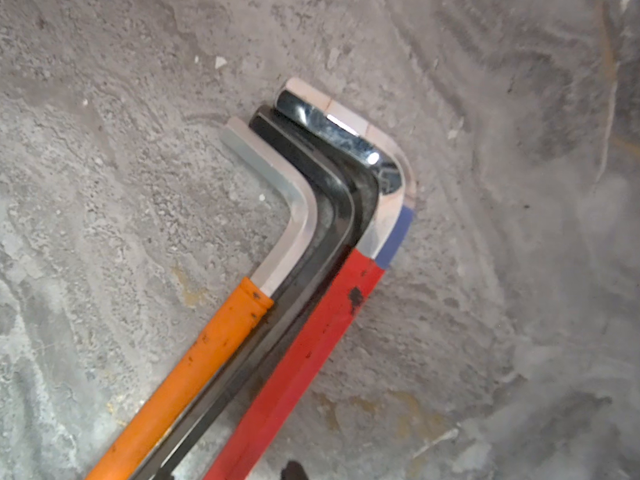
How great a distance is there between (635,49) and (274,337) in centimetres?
12.2

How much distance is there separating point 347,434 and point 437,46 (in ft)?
0.364

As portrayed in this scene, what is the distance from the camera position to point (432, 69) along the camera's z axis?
128 millimetres

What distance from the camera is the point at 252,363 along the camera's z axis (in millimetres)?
116

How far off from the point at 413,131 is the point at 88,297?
4.43 inches

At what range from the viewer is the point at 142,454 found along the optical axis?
0.352ft

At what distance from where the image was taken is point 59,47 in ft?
0.383

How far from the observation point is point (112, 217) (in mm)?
116

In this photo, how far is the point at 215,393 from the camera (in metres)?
0.114

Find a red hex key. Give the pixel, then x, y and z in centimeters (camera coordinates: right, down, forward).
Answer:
(299, 358), at (-0.7, 3.2, 11.2)

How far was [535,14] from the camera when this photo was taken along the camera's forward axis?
0.429 feet

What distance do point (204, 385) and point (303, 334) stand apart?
0.034 meters

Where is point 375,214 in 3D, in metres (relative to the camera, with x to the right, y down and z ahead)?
(0.014, -0.007, 0.118)

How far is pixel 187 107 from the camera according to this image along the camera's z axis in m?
0.120

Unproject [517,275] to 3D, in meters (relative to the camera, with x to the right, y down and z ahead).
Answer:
(0.053, 0.010, 0.128)
